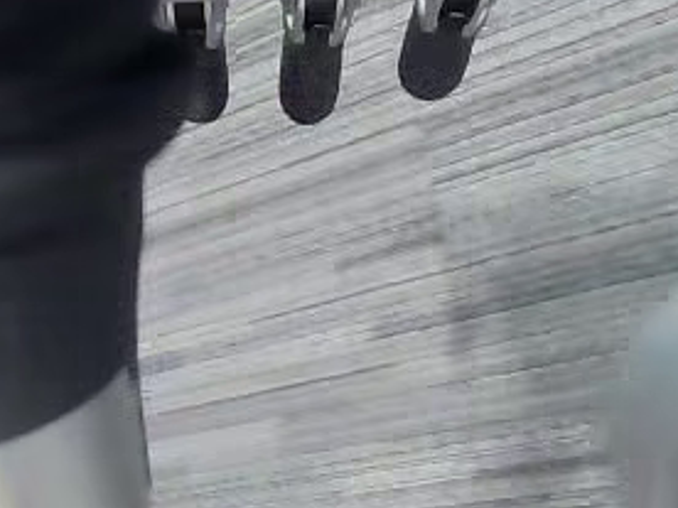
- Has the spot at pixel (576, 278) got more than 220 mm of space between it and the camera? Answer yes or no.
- Yes
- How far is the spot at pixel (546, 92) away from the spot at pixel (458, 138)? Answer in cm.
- Roughly 6.6 cm in a straight line.
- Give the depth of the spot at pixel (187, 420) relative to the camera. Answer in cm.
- Roughly 63.0 cm.
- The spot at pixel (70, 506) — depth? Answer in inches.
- About 2.9 in.
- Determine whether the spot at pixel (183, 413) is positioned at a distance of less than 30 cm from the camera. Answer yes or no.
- No
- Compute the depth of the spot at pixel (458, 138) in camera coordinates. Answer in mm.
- It's roughly 583 mm from the lens.
